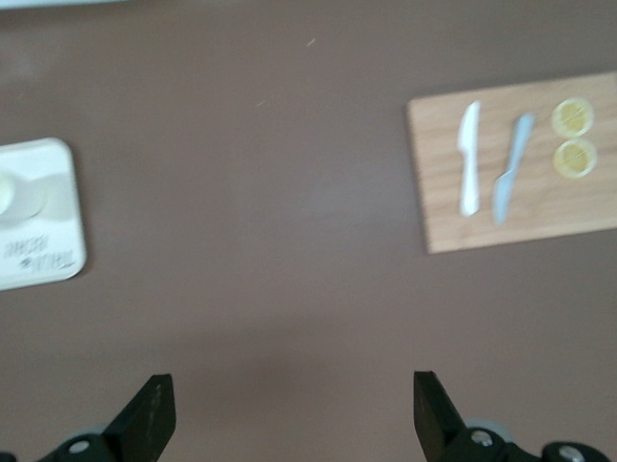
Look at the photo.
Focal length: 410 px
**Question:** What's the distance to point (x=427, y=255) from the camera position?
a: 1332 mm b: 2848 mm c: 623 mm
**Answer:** c

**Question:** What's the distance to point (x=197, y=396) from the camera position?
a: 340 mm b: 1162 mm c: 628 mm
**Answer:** c

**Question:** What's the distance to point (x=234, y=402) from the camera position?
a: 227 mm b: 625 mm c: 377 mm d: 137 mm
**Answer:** b

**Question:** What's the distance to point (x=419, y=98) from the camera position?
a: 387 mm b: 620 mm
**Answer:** b

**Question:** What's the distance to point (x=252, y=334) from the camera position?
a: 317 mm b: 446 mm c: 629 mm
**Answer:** c

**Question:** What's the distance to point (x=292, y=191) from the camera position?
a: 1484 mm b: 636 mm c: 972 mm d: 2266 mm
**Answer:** b

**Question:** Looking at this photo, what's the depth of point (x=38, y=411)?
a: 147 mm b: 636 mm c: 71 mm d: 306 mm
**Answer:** b

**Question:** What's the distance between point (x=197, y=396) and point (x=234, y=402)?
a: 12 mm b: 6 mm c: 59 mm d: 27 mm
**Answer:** c

